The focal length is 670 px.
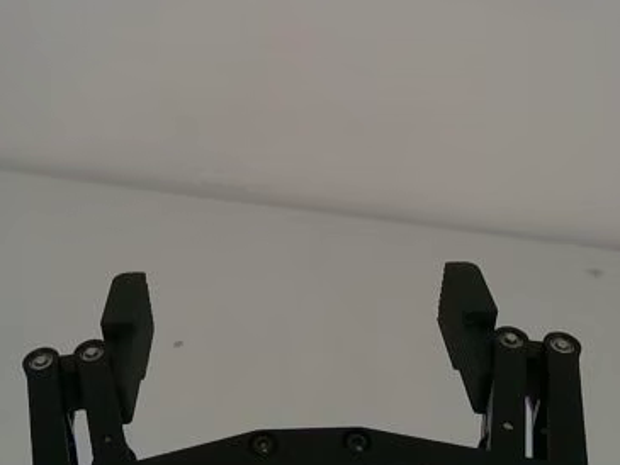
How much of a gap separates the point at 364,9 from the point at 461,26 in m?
0.070

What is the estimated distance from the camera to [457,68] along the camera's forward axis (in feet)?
1.641

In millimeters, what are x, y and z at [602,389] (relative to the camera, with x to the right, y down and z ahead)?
(182, 98, 429)

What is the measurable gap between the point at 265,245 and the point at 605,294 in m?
0.262

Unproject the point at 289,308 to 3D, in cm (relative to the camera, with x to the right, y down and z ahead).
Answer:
(-1.5, 5.4, 48.1)

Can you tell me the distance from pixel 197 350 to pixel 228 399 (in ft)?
0.160

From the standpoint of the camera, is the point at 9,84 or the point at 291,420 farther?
the point at 9,84

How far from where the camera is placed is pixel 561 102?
0.502 m

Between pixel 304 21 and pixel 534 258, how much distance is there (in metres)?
0.264

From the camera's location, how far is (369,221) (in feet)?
1.889

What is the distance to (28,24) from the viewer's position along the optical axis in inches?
20.07

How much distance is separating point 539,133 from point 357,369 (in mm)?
235

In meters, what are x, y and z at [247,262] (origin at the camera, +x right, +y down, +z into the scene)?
(-0.049, 0.023, 0.517)

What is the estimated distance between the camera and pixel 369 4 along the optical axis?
0.480m

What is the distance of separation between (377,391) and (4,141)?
1.293ft

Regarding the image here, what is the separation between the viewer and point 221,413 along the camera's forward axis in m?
0.393

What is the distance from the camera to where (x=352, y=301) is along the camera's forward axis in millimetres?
495

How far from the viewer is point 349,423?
0.389 meters

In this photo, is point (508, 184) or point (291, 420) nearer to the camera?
point (291, 420)

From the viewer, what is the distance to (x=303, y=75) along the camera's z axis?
1.704ft
